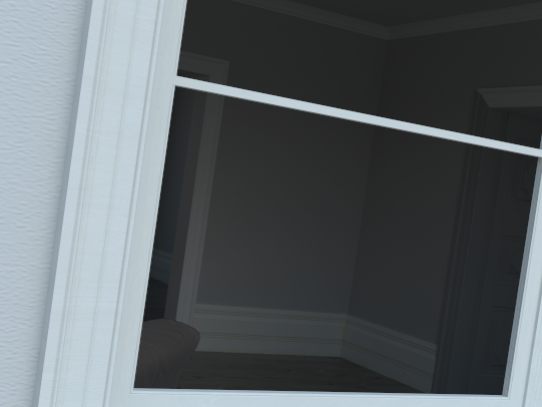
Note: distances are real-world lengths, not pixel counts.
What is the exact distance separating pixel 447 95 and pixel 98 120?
5461mm

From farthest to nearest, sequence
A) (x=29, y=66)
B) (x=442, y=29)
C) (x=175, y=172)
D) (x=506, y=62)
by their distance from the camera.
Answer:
(x=175, y=172)
(x=442, y=29)
(x=506, y=62)
(x=29, y=66)

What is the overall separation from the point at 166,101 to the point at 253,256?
530 cm

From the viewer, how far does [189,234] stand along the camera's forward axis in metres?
6.65

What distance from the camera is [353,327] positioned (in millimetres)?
7278

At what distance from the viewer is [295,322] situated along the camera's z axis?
23.4ft

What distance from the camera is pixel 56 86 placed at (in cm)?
143

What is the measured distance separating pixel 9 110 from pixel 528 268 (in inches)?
51.9

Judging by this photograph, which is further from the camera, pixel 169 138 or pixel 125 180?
pixel 169 138

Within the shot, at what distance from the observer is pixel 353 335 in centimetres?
723

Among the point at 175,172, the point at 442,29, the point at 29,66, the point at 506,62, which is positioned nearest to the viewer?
the point at 29,66

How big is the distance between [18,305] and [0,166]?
0.23 meters

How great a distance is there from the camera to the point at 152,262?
11.2 m

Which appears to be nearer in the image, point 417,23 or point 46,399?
point 46,399

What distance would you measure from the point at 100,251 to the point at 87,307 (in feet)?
0.31

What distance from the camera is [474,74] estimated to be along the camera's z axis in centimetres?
640

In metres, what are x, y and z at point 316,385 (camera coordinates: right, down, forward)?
(0.31, 1.25, 6.10)

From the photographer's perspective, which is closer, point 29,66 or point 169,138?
point 29,66

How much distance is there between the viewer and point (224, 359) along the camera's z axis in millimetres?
6554

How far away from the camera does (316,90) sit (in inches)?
279

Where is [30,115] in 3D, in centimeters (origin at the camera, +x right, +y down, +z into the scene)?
(-38, -14, 142)

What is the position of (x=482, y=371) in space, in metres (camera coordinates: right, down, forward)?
(1.51, 1.20, 6.35)

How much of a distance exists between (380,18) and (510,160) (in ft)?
5.18
